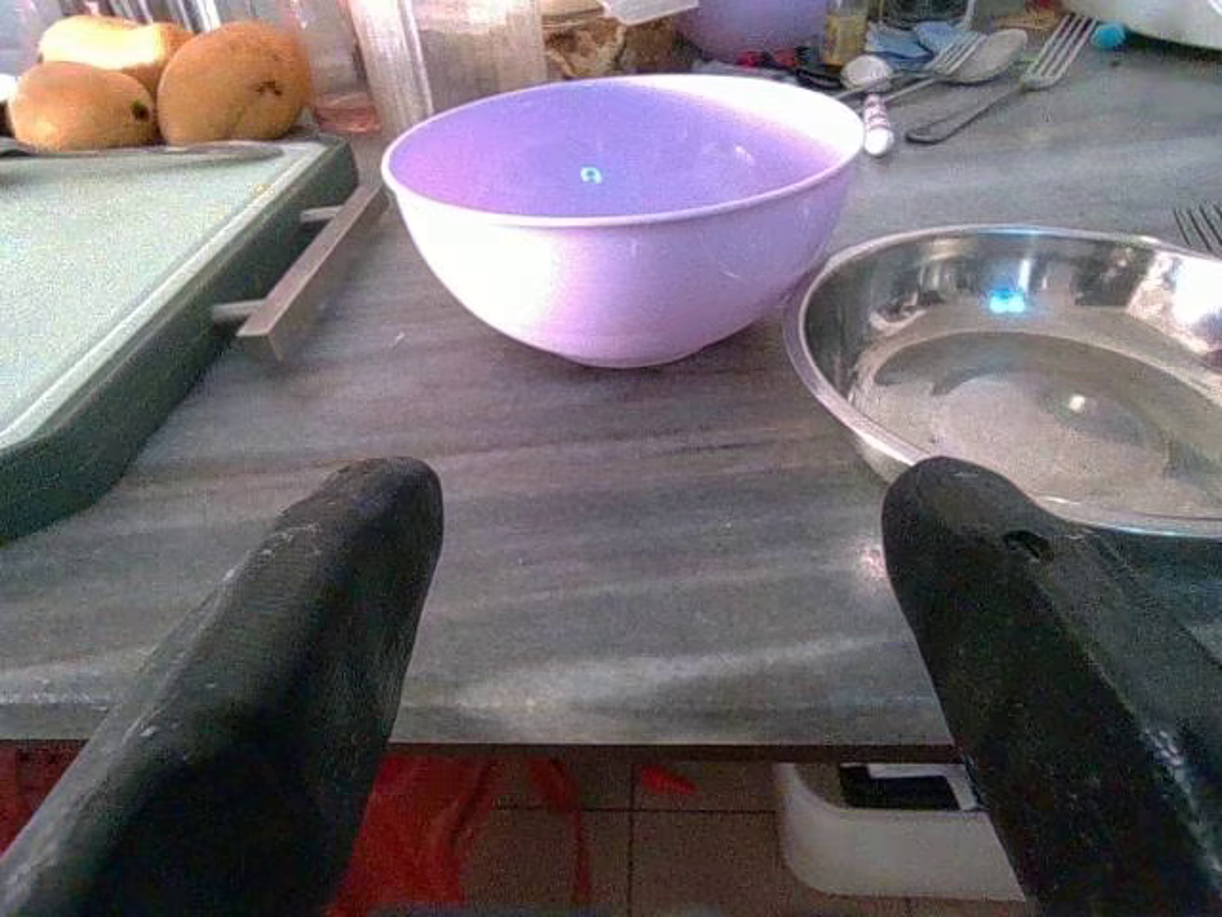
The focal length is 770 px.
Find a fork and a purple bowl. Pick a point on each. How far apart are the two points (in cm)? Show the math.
Fork: at (1072, 33), depth ≈ 53.7 cm
Purple bowl: at (690, 239), depth ≈ 17.7 cm
Difference in the image plane ≈ 39.0 cm
Depth difference = 53.7 − 17.7 = 36.0 cm
Straight-line distance = √(difference in the image plane² + depth difference²) = √(39.0² + 36.0²) = 53.1 cm
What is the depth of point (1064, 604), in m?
0.067
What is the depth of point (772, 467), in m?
0.197
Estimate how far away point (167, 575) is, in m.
0.181
